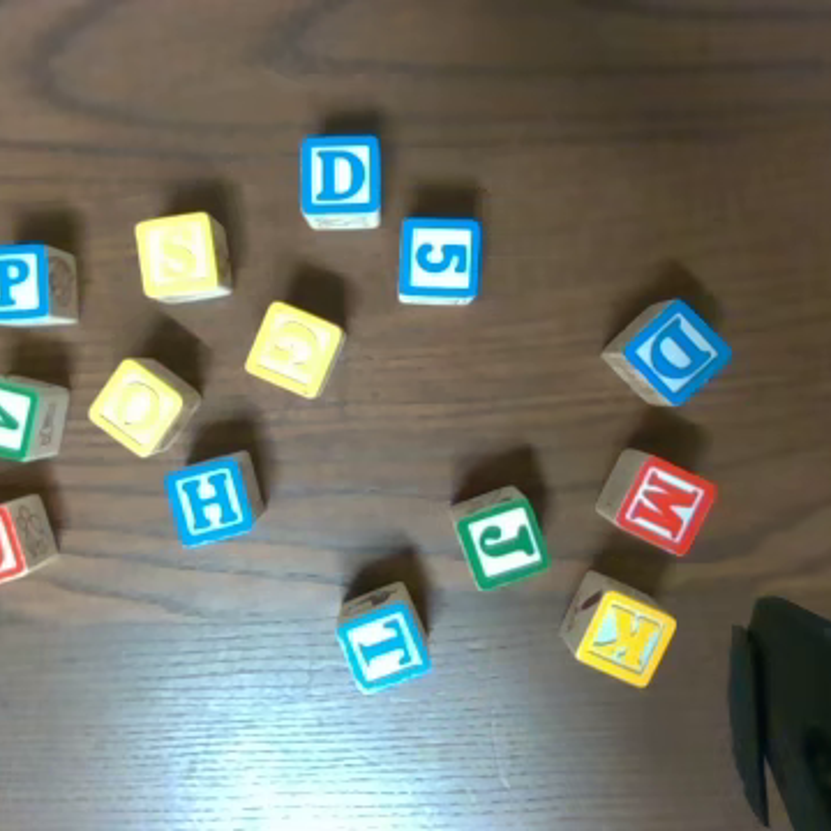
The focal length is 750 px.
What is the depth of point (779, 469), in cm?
31.0
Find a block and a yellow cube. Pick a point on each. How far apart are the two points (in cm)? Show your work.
Block: pixel (670, 354), depth ≈ 28.2 cm
Yellow cube: pixel (301, 342), depth ≈ 29.3 cm
Offset across the image ≈ 14.0 cm
Depth offset = 29.3 - 28.2 = 1.1 cm
Total distance = √(offset across the image² + depth offset²) = √(14.0² + 1.1²) = 14.0 cm
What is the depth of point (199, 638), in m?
0.333
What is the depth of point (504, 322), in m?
0.316
